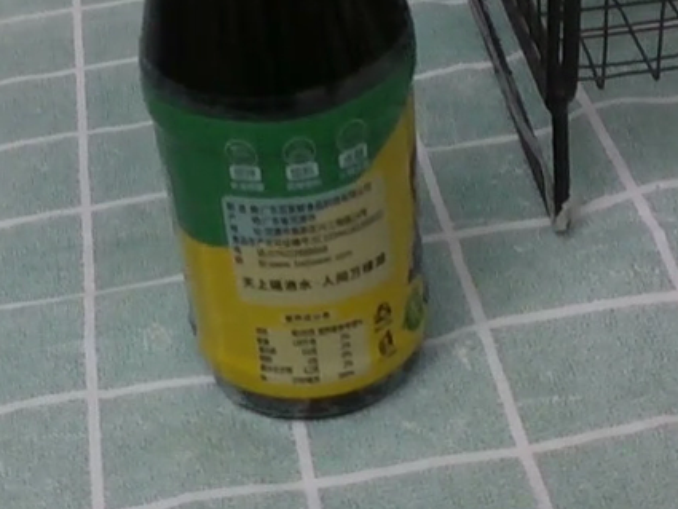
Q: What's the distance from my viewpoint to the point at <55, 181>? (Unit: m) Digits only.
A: 0.406
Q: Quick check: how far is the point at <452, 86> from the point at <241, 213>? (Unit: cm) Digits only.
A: 15.1
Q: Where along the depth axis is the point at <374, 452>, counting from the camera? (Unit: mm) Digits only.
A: 312
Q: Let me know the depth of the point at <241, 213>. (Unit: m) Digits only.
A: 0.286
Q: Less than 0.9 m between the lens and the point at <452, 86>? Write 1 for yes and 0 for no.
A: 1
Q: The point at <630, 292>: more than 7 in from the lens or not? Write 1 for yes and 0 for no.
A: 1
